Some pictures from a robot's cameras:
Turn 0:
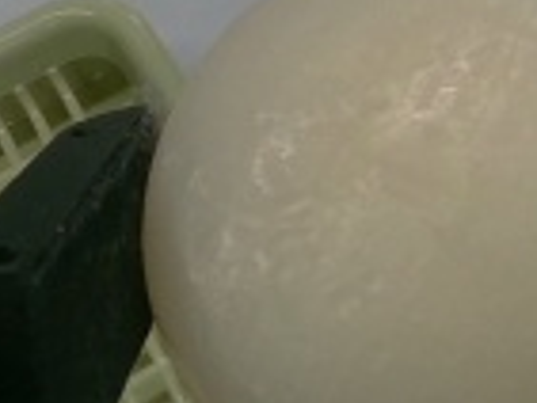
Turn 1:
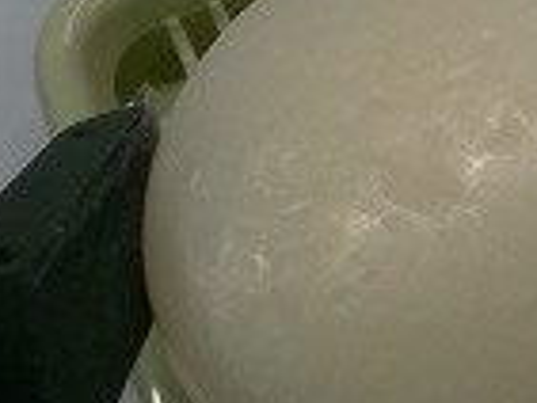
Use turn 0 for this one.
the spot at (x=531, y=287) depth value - 73 millimetres
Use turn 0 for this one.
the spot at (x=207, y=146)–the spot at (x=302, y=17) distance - 17 millimetres
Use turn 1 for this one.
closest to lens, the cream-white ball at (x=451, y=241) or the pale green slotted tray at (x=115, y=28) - The cream-white ball
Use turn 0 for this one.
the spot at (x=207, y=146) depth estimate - 83 millimetres
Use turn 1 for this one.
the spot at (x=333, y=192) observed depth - 77 millimetres
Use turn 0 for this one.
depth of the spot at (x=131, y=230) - 87 millimetres
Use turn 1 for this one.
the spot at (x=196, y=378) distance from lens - 81 millimetres
